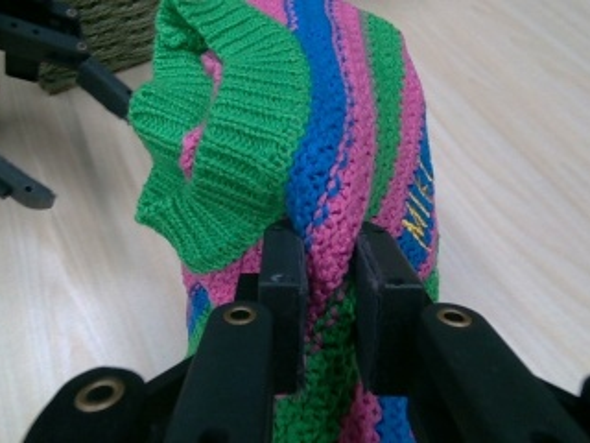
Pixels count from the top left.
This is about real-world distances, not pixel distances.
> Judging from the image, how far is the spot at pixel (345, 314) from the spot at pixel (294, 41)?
8.1 centimetres
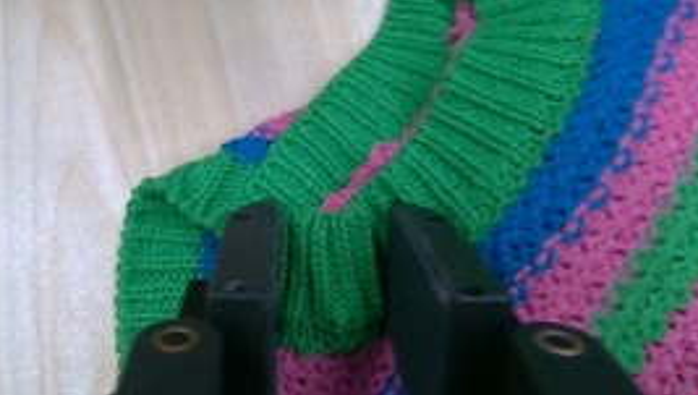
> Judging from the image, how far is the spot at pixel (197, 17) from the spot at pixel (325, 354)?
8.8 centimetres
